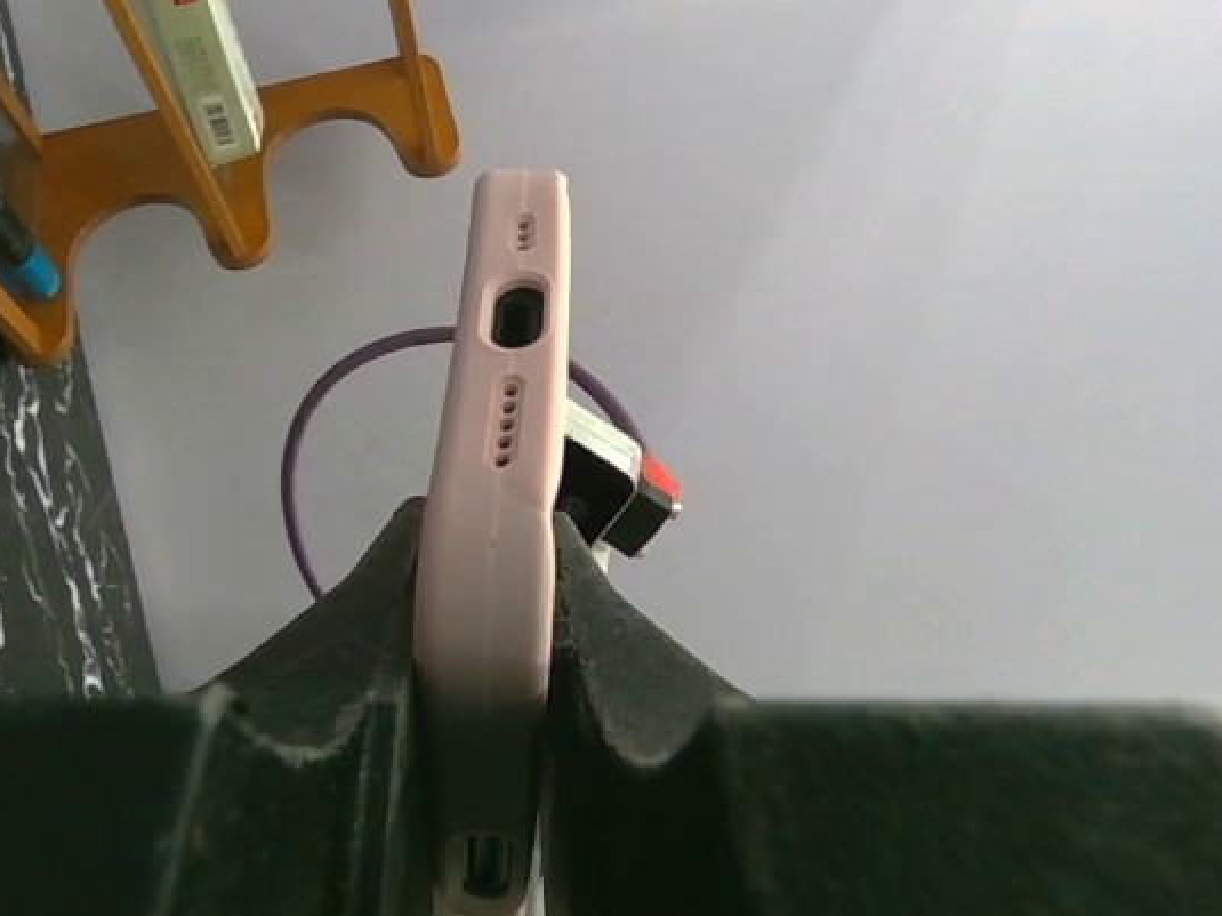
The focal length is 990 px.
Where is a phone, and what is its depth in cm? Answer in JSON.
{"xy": [480, 624], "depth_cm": 9.1}
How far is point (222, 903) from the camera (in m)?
0.041
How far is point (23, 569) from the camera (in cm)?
57.9
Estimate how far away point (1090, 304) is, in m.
0.802
